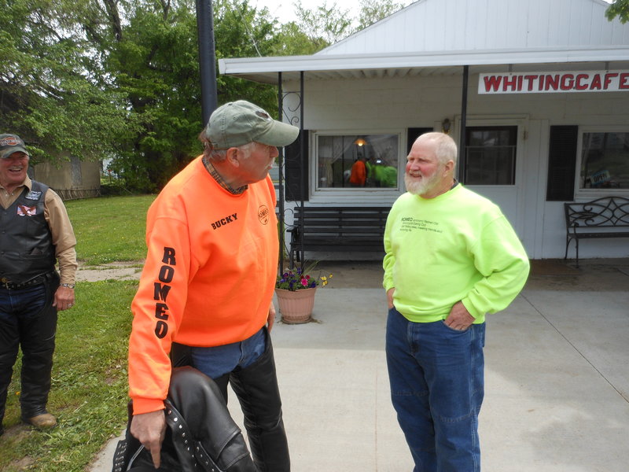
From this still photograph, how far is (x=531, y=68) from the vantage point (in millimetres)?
6152

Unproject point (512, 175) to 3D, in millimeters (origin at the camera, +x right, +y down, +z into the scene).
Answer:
(3043, -938, 7625)

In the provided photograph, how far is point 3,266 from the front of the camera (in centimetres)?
285

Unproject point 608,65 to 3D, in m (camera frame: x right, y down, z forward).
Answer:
(3.54, -2.05, 5.98)

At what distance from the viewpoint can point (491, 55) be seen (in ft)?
17.0

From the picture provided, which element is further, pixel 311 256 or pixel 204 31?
pixel 311 256

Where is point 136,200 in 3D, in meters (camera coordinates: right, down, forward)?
(-7.46, -1.50, 20.75)

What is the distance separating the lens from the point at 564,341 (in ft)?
14.4

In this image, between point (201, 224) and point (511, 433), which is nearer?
point (201, 224)

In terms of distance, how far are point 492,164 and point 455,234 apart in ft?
20.3

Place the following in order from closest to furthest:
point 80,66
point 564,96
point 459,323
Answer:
1. point 459,323
2. point 564,96
3. point 80,66

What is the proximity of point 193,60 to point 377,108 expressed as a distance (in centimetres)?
1841

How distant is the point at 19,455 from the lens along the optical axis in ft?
9.41

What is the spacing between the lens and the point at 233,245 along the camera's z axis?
1733 millimetres

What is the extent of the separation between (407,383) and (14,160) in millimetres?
2497

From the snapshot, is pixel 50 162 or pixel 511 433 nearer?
pixel 511 433

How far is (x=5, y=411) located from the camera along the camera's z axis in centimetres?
320

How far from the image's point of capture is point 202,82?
3.27 metres

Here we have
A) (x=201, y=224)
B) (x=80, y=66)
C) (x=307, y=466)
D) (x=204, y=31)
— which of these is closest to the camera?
(x=201, y=224)

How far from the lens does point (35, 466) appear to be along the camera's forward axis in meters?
2.75

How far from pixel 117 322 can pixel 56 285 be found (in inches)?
83.9

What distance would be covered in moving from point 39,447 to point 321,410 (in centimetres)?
172

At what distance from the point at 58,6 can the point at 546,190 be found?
694 inches
